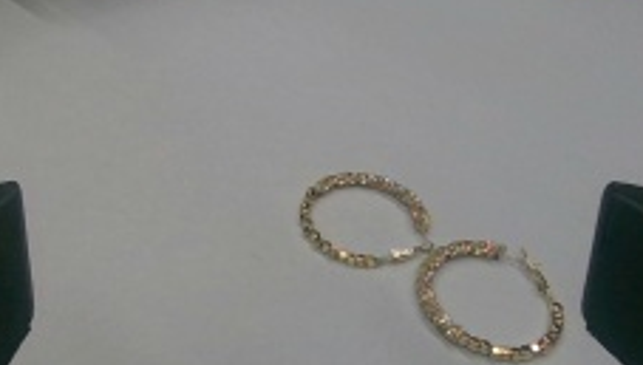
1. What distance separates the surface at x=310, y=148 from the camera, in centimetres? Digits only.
24.4
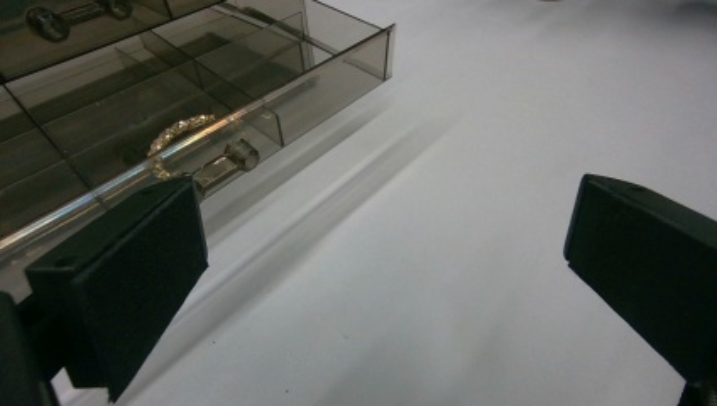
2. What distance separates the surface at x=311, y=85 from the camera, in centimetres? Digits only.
16.3
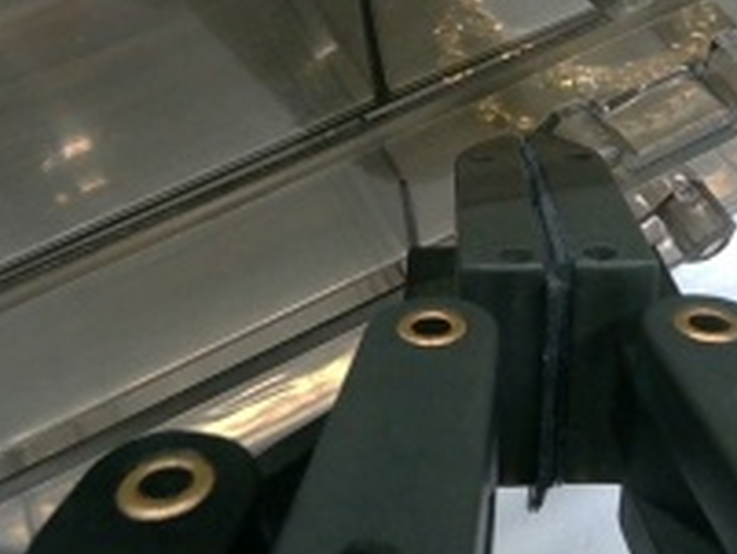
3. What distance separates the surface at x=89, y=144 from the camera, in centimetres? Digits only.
7.2
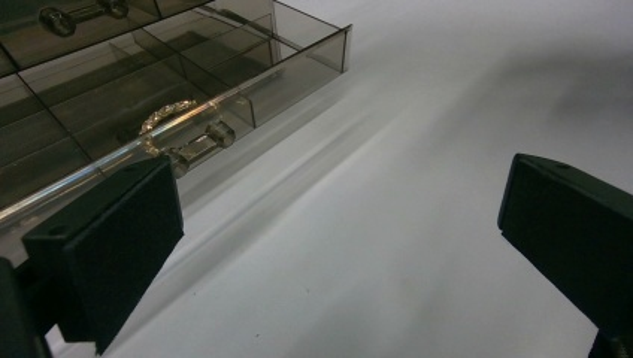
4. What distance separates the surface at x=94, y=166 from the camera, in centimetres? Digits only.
11.0
